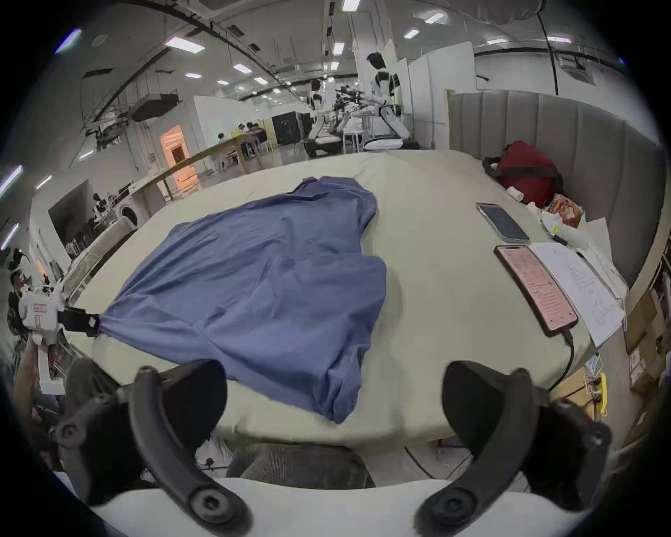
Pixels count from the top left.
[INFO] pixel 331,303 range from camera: 8.5 in
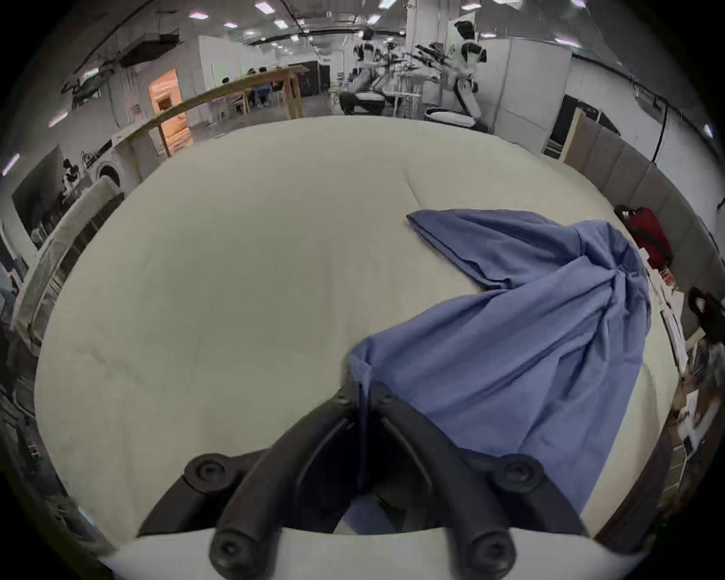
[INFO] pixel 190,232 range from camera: 8.6 in
